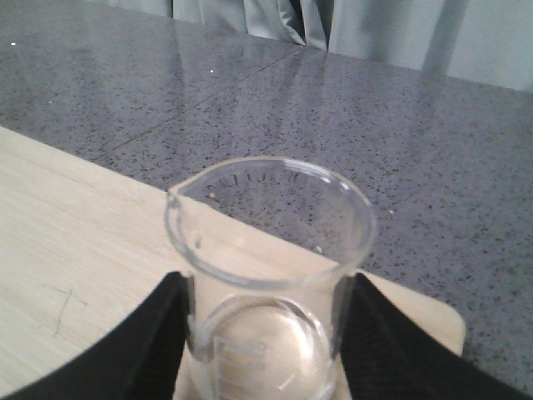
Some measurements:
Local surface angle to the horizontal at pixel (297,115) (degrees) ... 0 degrees
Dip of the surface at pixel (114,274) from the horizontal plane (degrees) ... 1 degree
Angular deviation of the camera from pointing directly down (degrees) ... 54 degrees
